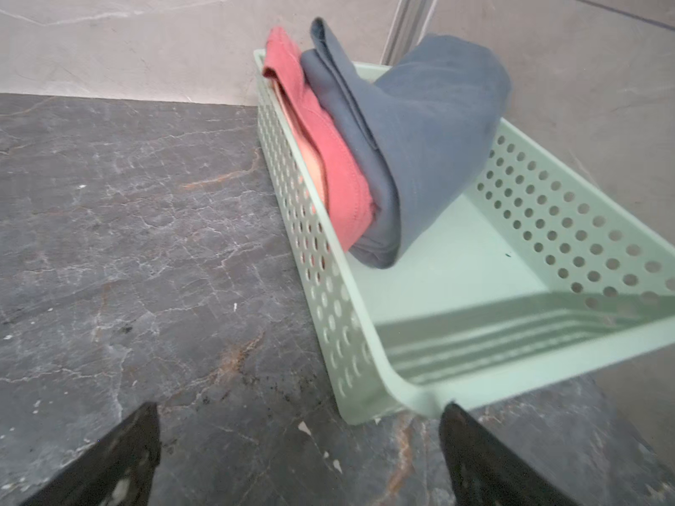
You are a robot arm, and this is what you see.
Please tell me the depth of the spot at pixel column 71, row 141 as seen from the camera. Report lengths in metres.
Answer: Roughly 0.251 m.
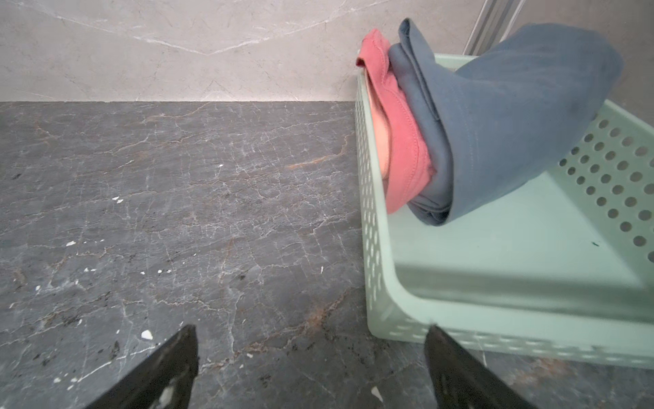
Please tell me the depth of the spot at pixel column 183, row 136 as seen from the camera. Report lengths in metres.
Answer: Roughly 0.318 m.
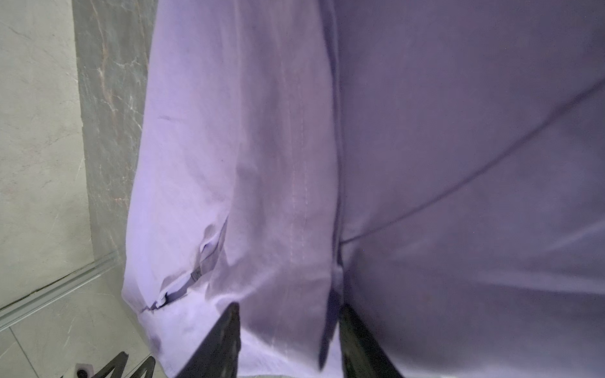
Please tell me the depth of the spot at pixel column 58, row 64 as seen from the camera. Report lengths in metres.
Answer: Roughly 0.214 m.
